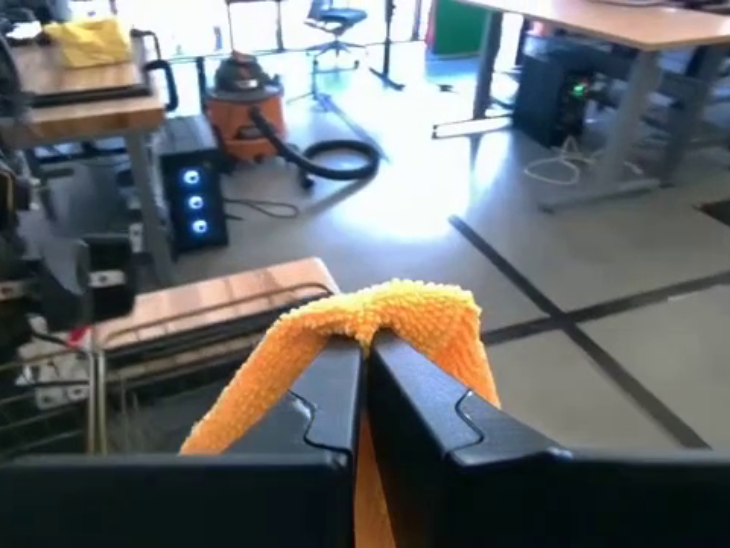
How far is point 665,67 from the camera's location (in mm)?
2914

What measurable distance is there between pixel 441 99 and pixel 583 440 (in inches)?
131.59

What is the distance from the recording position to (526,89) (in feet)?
11.671

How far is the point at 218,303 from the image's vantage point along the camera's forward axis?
0.664 meters

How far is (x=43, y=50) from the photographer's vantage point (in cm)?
186.9

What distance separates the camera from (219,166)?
6.996 ft

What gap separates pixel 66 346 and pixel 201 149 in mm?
1697

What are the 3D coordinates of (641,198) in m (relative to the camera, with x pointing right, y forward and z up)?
(1.498, 2.831, 0.411)

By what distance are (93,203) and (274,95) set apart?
1.235m

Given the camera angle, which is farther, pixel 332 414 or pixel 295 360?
pixel 295 360

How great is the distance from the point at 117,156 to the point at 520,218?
2.323m

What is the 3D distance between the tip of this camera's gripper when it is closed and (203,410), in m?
0.465

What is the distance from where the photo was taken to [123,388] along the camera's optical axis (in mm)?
524

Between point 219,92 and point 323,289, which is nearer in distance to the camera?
point 323,289

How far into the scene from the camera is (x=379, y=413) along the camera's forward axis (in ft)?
0.296

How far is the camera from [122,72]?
1.602 metres

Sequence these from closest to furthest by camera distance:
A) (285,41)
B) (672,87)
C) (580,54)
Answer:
(672,87) < (580,54) < (285,41)

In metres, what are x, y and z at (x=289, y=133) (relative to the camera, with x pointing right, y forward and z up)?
(-0.560, 3.631, 1.037)

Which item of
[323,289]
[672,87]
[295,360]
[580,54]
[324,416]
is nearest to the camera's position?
[324,416]

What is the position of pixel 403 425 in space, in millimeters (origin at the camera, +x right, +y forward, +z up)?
(6, 78, -23)

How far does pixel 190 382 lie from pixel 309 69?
4646mm

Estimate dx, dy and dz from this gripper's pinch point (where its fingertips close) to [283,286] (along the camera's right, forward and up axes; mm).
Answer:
(-117, 587, 0)

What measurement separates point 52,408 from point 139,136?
116.2 centimetres

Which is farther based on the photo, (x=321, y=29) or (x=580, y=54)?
(x=321, y=29)

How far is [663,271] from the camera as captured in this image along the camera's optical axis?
2.279 meters

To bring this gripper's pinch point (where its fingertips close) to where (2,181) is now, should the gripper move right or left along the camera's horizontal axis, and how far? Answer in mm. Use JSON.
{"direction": "left", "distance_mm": 226}

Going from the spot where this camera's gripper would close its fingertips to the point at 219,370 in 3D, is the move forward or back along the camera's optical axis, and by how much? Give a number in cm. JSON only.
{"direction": "forward", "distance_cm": 45.1}
